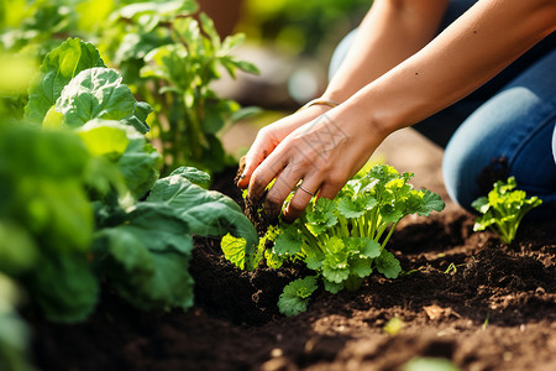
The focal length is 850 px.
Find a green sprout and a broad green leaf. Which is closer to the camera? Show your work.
Green sprout: at (503, 209), depth ≈ 115.6 cm
Broad green leaf: at (204, 209), depth ≈ 94.1 cm
Depths: 94.1 < 115.6
Closer: broad green leaf
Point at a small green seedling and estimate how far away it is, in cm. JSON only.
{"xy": [340, 234], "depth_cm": 107.2}
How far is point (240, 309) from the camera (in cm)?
104.3
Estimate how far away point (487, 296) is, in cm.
104.3
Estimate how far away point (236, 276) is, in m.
1.100
